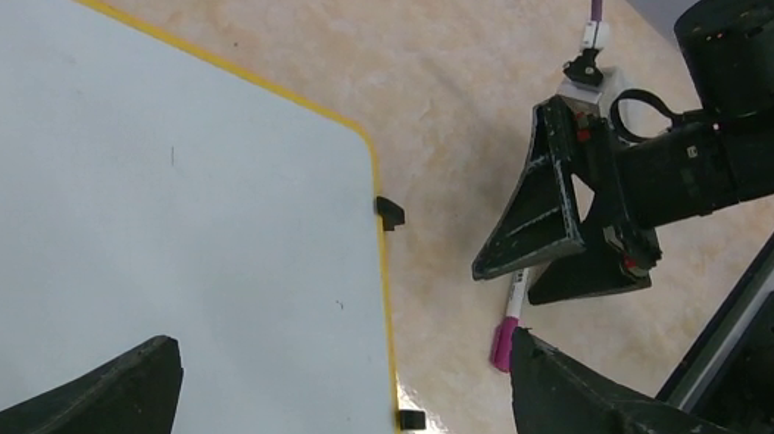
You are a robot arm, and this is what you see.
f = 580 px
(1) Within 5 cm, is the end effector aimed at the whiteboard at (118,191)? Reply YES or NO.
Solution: NO
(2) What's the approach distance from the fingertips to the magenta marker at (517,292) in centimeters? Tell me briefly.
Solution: The magenta marker at (517,292): 20.8 cm.
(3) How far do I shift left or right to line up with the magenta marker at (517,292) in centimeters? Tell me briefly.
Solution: About 14.2 cm to the right, I think.
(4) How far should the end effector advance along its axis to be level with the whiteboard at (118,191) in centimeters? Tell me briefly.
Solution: 12.0 cm more.
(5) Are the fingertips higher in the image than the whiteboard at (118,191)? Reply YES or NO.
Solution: NO.
